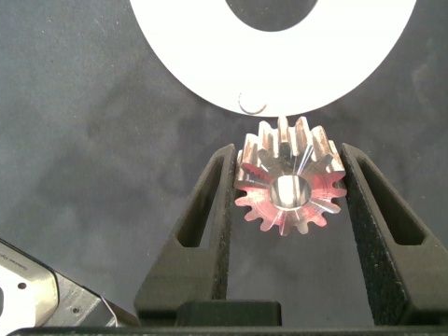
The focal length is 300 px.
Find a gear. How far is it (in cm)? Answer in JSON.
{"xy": [290, 173], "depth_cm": 10.8}
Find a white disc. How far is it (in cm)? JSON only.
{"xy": [276, 73], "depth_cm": 15.9}
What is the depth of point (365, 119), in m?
0.18
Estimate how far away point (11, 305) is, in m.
0.30
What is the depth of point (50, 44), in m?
0.16
